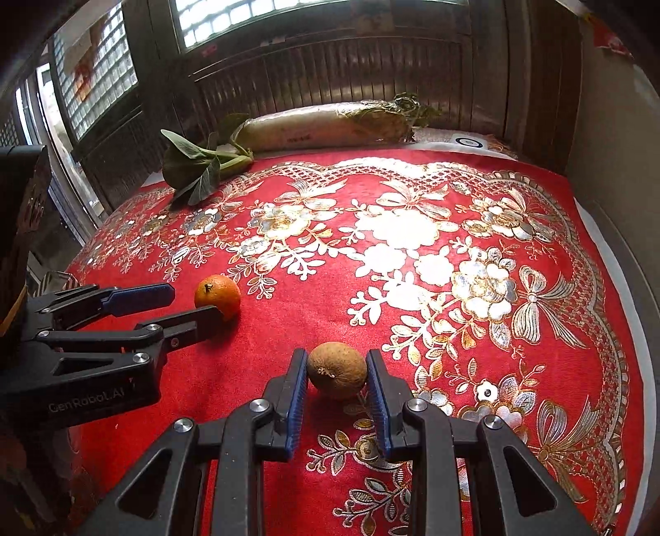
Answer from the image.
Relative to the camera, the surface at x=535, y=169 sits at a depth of 22.6 centimeters.
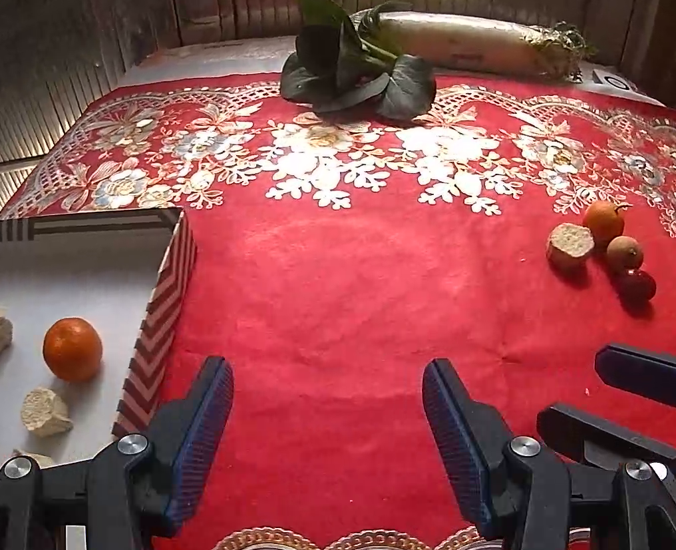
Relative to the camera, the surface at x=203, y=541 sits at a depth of 14.0 centimeters.
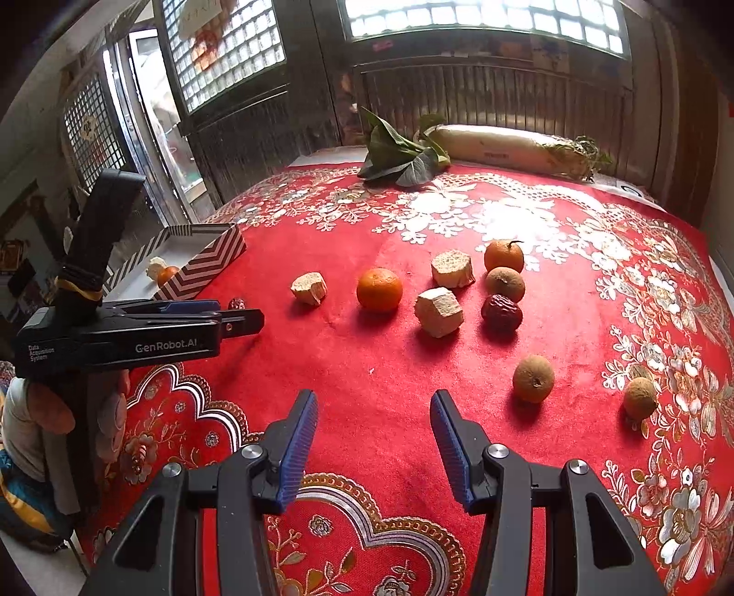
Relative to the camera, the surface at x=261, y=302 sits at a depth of 23.3 centimeters.
